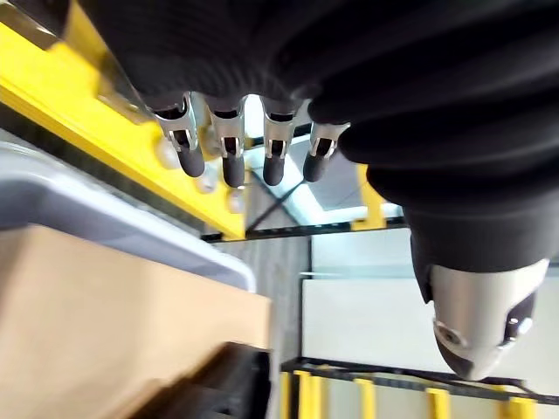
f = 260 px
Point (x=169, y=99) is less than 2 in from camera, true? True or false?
False

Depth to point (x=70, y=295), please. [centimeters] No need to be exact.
13 cm

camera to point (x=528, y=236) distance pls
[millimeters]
61 mm

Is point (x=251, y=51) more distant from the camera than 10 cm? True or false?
False

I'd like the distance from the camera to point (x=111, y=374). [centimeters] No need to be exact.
15 cm

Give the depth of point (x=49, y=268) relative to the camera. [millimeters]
124 mm

